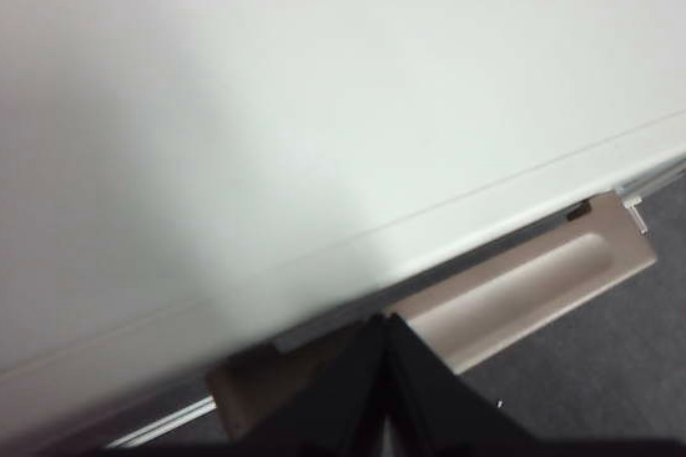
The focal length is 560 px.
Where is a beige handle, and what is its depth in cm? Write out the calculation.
Position in the image: (470, 315)
Edge pixels: (506, 251), (545, 324)
Size in pixels = sqrt((545 - 506)^2 + (324 - 251)^2) = 83 px
Physical size ≈ 2.4 cm
Depth = focal length * physical size / size in pixels = 560 * 2.4 / 83 = 16.2 cm
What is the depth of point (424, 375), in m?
0.099
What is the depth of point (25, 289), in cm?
11.4
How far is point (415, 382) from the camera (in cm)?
9.6
